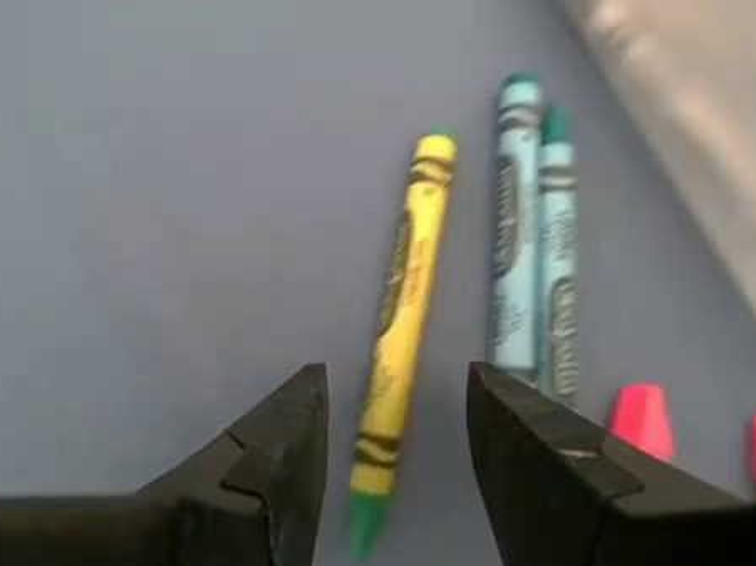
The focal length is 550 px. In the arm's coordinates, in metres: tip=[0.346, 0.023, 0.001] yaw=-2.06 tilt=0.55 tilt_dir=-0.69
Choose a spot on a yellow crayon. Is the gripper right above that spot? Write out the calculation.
Yellow crayon: pixel (404, 285)
Going straight down, the gripper lands at: (399, 391)
Gap right in the image ≈ 0.002 m
Gap up in the image ≈ 0.022 m
Image right, in the arm's axes = (cos(yaw), sin(yaw)) = (cos(-2.06), sin(-2.06)) = (-0.470, -0.883)
Image up, in the arm's axes = (-sin(yaw), cos(yaw)) = (0.883, -0.470)
Move = gap right × image right + gap up × image up = 0.002 × (-0.470, -0.883) + 0.022 × (0.883, -0.470) = (0.018, -0.012) m
Target = tip + move = (0.346, 0.023) + (0.018, -0.012) = (0.364, 0.011) m
Length of the move = √(0.018² + (-0.012)²) = 0.022 m
Lined up (within 0.02 m)? 0.022 ≥ 0.02, so no
